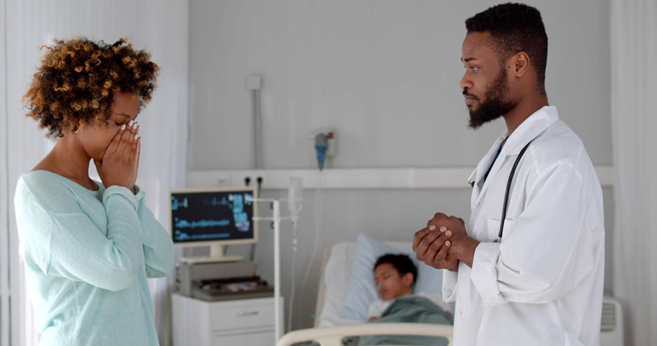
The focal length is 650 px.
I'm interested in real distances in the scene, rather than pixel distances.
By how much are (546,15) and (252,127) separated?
1.73 meters

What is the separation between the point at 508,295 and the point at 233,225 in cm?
224

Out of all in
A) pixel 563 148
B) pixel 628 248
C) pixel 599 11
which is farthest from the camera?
pixel 599 11

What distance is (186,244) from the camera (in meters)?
3.18

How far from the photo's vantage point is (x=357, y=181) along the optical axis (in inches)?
141

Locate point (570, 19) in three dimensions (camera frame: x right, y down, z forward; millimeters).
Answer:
(1306, -827, 3526)

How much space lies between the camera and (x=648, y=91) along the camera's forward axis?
116 inches

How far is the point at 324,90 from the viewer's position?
3653 mm

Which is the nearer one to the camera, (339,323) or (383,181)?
(339,323)

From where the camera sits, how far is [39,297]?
1.30m

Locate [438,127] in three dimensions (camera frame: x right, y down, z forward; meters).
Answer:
(0.61, -0.25, 3.59)

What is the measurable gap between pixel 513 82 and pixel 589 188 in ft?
0.89

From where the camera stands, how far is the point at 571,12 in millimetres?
3524

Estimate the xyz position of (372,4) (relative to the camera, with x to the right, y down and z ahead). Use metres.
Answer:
(0.25, -0.94, 3.64)

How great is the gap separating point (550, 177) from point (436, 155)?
8.03ft

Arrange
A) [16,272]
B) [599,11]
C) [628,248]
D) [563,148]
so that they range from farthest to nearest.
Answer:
[599,11]
[628,248]
[16,272]
[563,148]

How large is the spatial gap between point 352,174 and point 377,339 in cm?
119

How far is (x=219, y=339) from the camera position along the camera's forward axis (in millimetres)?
3025

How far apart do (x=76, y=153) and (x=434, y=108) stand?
252cm

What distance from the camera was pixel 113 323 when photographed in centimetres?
130

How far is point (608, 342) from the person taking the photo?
296 cm

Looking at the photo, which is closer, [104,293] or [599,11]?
[104,293]
